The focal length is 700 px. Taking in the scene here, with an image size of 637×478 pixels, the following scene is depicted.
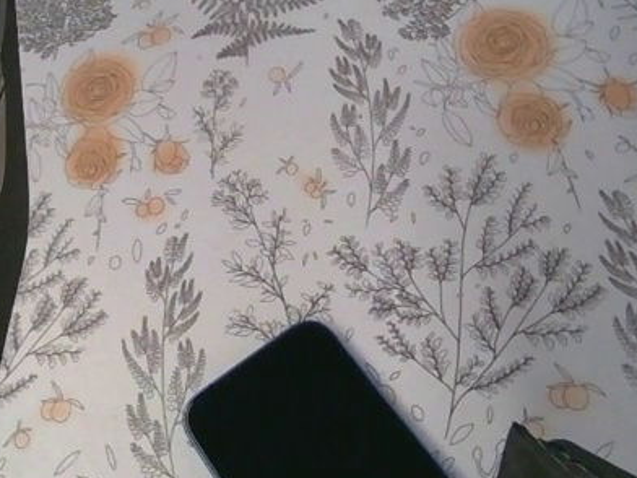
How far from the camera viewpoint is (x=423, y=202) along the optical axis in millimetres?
312

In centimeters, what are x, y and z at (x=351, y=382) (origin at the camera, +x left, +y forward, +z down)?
(-1.2, 27.7, 5.6)

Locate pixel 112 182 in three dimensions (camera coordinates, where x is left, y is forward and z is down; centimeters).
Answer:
(9.8, 32.3, -2.7)

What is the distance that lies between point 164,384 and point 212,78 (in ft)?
0.496

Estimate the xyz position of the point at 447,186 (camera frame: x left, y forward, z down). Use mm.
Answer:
(-54, 314, -23)

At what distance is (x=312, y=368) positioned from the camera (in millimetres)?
280

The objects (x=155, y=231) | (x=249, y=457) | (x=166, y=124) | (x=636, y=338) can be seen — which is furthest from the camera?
(x=166, y=124)

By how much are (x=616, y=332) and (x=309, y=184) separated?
0.135 m

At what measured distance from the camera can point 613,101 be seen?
326 millimetres

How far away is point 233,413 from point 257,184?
10.4 cm

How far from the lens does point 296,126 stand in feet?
1.079

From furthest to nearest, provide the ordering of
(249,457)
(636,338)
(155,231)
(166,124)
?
(166,124) → (155,231) → (636,338) → (249,457)

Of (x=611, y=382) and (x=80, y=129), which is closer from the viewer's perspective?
(x=611, y=382)

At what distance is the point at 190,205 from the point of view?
316 millimetres

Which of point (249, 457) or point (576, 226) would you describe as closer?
point (249, 457)

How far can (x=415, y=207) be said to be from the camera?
0.311m

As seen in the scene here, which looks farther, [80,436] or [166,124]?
[166,124]

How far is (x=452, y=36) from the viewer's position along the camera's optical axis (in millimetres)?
344

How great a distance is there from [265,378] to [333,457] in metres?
0.040

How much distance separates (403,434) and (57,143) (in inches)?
8.28

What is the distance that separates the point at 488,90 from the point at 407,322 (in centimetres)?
11.6

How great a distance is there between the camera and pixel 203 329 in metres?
0.294

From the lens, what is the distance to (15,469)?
0.898 feet
